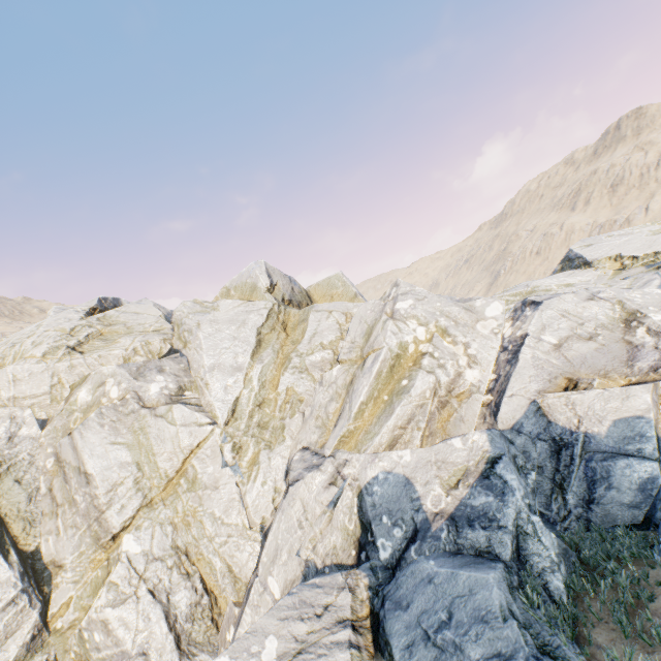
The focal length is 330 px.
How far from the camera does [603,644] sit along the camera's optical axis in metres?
4.79

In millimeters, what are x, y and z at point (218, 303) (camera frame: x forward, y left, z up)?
(19297, 6543, 1598)

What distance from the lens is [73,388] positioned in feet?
58.2

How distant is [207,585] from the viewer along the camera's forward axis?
40.9 ft

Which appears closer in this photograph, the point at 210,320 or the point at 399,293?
the point at 399,293

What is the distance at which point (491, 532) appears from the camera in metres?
6.79

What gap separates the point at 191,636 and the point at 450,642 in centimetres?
1095

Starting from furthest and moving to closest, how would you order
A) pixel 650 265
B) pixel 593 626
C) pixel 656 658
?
pixel 650 265
pixel 593 626
pixel 656 658

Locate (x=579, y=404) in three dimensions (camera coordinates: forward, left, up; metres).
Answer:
(8.74, -6.60, -1.95)

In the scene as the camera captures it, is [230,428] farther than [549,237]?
No

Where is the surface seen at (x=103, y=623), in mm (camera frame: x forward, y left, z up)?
(12141, 8328, -10756)

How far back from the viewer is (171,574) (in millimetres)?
12586

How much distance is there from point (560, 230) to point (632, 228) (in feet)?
214

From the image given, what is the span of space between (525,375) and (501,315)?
2.40m

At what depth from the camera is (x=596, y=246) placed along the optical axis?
19031 millimetres

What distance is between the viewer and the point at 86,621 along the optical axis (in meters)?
12.5

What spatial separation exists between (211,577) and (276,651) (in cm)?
792

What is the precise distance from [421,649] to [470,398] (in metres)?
6.52

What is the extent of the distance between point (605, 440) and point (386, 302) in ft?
28.4

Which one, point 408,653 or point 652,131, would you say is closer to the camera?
point 408,653

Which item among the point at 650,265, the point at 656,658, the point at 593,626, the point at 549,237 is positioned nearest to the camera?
the point at 656,658

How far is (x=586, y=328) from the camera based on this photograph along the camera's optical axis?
10320 millimetres

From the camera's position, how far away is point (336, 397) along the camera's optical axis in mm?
13719
